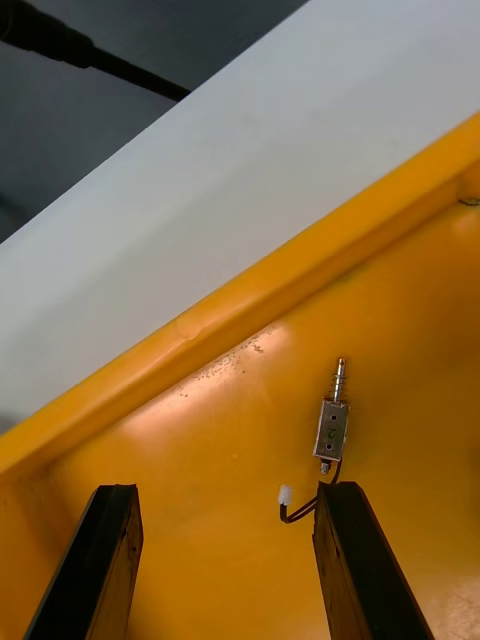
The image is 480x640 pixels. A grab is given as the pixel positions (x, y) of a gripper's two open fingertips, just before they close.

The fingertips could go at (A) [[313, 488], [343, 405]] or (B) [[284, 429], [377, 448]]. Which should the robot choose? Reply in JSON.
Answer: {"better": "B", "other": "finger_hits_object"}

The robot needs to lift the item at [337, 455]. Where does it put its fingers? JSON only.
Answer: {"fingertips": [[299, 408], [369, 420]]}

